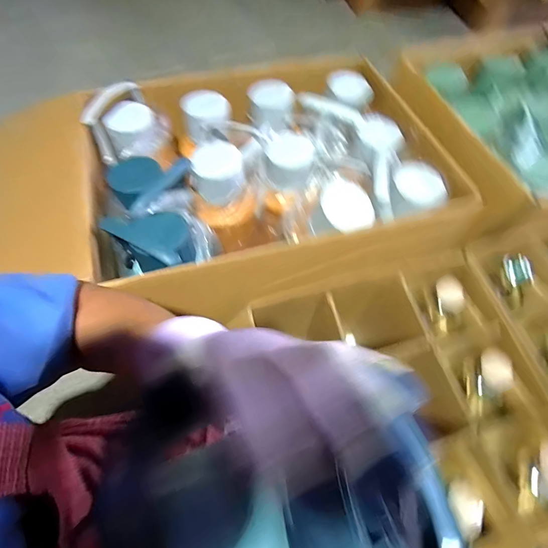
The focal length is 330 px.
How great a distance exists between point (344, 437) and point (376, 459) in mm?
12

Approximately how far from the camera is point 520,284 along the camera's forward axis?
2.122ft

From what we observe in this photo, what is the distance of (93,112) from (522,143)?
89.2 cm

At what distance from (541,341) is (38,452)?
2.436ft

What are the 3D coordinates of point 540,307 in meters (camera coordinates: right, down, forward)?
(0.499, 0.063, 0.625)

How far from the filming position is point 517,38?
1213 mm

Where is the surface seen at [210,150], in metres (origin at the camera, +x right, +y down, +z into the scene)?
(-0.134, -0.260, 0.703)

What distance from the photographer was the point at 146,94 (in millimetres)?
778

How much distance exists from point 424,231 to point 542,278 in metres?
0.244

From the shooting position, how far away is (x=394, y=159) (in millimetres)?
676

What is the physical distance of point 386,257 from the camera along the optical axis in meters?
0.621

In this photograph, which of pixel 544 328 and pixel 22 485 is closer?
pixel 22 485

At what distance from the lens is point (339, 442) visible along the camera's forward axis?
0.360ft

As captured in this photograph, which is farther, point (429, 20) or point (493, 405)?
point (429, 20)

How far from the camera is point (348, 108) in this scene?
75.2 cm

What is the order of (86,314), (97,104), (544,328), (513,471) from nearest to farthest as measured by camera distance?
1. (86,314)
2. (513,471)
3. (544,328)
4. (97,104)

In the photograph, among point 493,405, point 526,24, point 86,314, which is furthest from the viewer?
point 526,24

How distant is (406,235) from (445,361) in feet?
0.796

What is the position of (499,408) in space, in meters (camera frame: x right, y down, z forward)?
(0.370, 0.221, 0.548)

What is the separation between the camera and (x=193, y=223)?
666 mm

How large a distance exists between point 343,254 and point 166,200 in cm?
33.5

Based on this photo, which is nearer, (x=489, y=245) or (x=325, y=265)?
(x=325, y=265)

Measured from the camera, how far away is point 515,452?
50.3 cm
